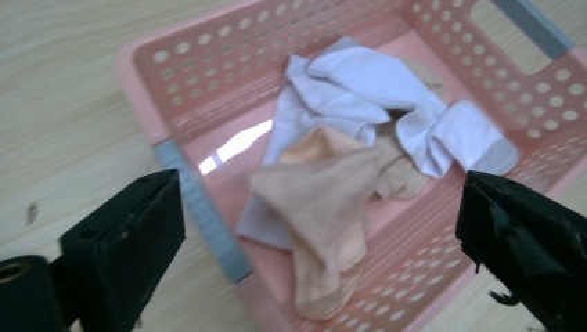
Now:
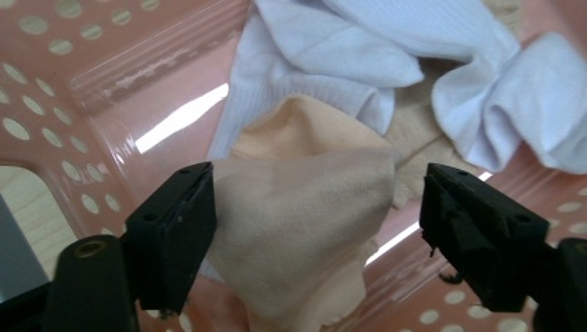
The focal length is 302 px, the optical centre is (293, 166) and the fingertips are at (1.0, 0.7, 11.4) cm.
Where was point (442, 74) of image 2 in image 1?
[400, 117]
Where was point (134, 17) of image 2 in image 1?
[219, 85]
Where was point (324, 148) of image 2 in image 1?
[337, 154]
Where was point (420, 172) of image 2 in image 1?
[394, 176]
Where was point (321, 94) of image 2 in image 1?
[334, 127]
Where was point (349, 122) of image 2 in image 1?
[351, 140]
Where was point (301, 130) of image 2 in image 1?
[321, 148]
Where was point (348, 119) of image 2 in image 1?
[350, 139]
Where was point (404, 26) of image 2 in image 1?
[377, 92]
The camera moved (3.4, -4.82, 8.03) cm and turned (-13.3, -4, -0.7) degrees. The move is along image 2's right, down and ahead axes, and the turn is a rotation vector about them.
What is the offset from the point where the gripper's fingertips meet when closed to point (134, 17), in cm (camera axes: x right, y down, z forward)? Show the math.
In image 1: (219, 85)
Lens distortion: small
With the camera's turn undone = (219, 85) rotated by (13.3, 4, 0.7) degrees = (237, 4)
Shift in x = 237 - 134 = 103 px
Pixels from centre = 237 - 293 = -56 px
Depth = (focal length · move right - pixels from centre · move ahead) / shift = (302 · 3.4 - (-56) · 8.03) / 103 = (1026.8 - (-449.68)) / 103 = 1476.48 / 103 = 14.3 cm
Right of the camera ≈ -7.6 cm
Down from the camera ≈ -7.2 cm
Offset = (right, down, depth) - fingertips = (-7.6, -7.2, 14.3) - (1.0, 0.7, 11.4) = (-8.6, -7.9, 2.9) cm
If I closed now, would that point be between the fingertips? no
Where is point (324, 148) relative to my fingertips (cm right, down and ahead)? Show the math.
In image 1: (337, 154)
Lens distortion: small
With the camera's turn undone = (337, 154) rotated by (13.3, 4, 0.7) degrees = (362, 82)
Shift in y = 82 - 148 = -66 px
Pixels from centre = 82 - 166 = -84 px
Depth = (focal length · move down - pixels from centre · move ahead) / shift = (302 · (-4.82) - (-84) · 8.03) / (-66) = (-1455.64 - (-674.52)) / (-66) = -781.12 / (-66) = 11.8 cm
Right of the camera = (x - centre x) · depth / focal length = (324 - 293) · 11.8 / 302 = 1.2 cm
Down from the camera = (y - centre y) · depth / focal length = (148 - 166) · 11.8 / 302 = -0.7 cm
Offset = (right, down, depth) - fingertips = (1.2, -0.7, 11.8) - (1.0, 0.7, 11.4) = (0.2, -1.4, 0.4) cm
If I closed now, would that point be between the fingertips? maybe
